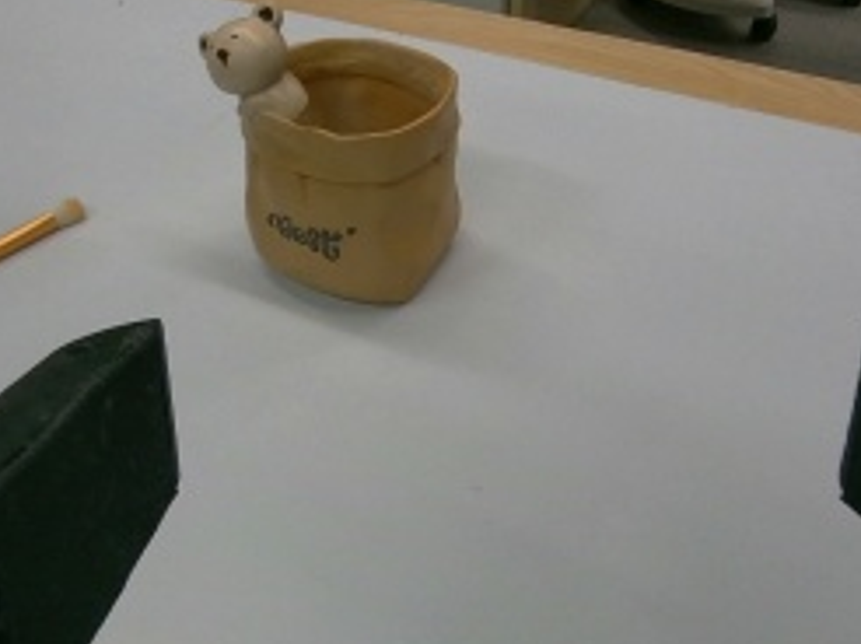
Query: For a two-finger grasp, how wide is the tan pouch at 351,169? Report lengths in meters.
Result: I'd estimate 0.072 m.
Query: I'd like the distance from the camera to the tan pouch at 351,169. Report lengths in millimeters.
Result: Estimated at 249 mm.
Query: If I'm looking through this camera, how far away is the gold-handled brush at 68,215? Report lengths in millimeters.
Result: Looks like 335 mm.
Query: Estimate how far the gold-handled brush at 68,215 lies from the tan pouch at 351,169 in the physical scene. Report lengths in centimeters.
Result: It's about 16.1 cm.
